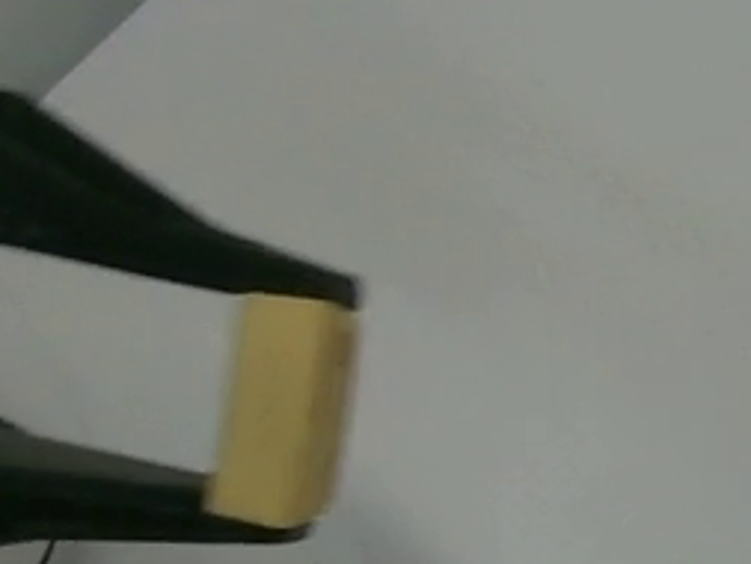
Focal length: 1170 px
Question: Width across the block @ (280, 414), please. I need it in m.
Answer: 0.018 metres.

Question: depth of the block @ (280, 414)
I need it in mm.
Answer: 167 millimetres.

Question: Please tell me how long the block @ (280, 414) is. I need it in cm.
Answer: 3.3 centimetres.

